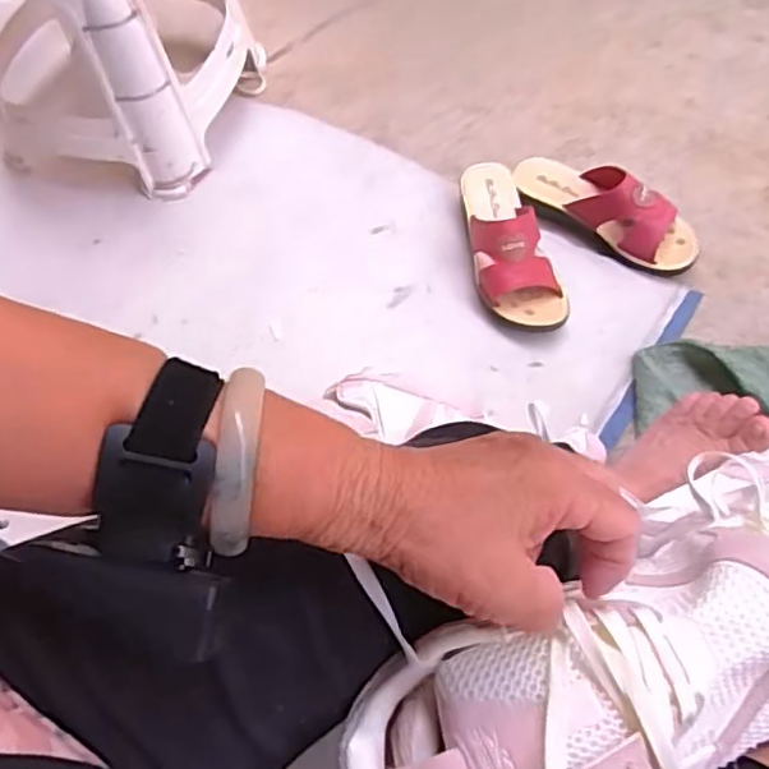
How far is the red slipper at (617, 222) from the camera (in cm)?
89.4
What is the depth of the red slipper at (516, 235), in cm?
86.6
